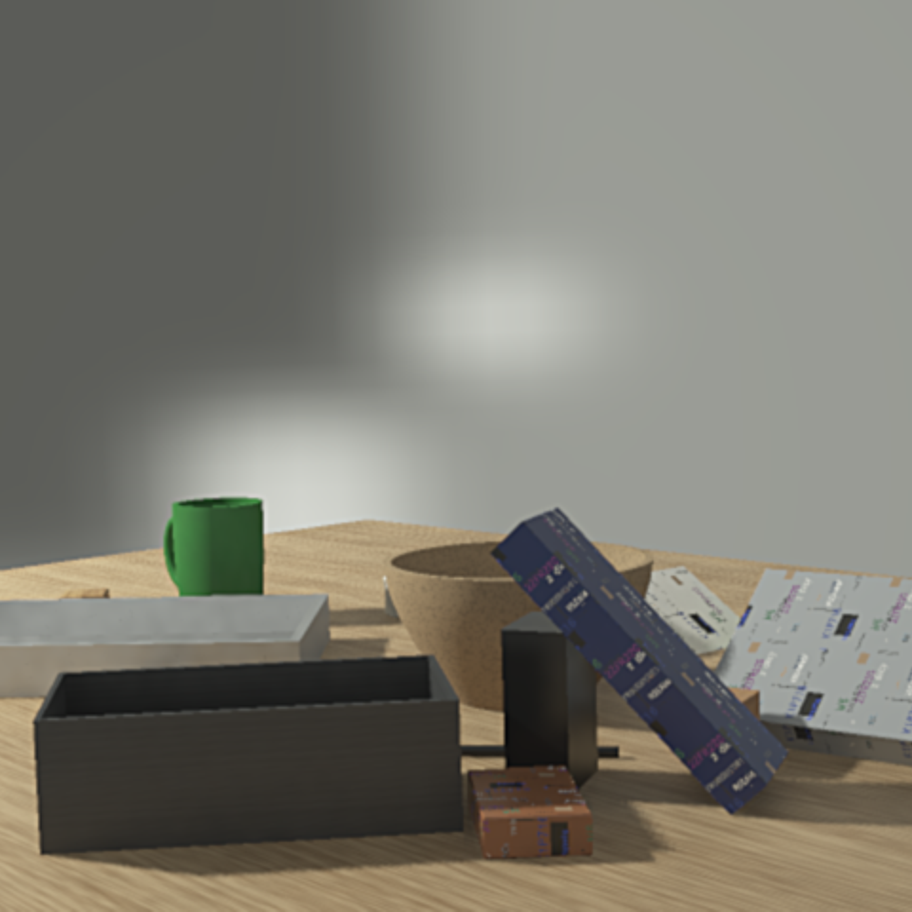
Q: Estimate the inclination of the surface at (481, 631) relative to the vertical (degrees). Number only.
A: 23
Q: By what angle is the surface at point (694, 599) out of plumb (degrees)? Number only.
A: 59
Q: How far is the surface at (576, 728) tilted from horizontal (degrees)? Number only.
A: 90
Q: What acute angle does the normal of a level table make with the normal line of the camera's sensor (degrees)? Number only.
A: 85
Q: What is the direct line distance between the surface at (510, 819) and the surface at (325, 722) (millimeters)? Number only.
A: 91
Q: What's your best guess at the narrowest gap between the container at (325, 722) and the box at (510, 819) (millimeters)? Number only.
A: 5
